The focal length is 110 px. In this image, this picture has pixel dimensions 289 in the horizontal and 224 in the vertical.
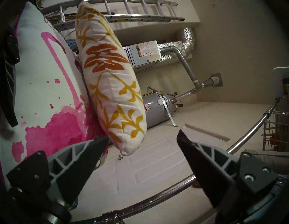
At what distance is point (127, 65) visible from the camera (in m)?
0.200

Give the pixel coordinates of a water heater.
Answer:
[156, 109]

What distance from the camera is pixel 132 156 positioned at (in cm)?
147.5

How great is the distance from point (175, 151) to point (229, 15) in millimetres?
2318

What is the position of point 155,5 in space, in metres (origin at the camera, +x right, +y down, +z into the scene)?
(0.222, -1.819, 1.633)

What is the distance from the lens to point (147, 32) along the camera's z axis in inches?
75.01

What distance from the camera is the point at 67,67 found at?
0.178 m

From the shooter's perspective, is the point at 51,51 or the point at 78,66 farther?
the point at 78,66

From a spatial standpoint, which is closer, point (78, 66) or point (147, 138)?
point (78, 66)

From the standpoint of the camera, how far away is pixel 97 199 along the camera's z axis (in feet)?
2.856

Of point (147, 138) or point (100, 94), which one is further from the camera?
point (147, 138)

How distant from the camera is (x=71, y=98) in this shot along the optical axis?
0.165 metres

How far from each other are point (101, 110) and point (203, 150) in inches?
6.34

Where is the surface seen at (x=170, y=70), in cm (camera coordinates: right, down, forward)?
(67.0, -96.2, 264.6)

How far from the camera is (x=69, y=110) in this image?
153mm

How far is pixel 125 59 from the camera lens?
201 mm

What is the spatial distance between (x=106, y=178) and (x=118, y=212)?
1125mm

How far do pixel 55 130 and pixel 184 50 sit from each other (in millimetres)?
2510
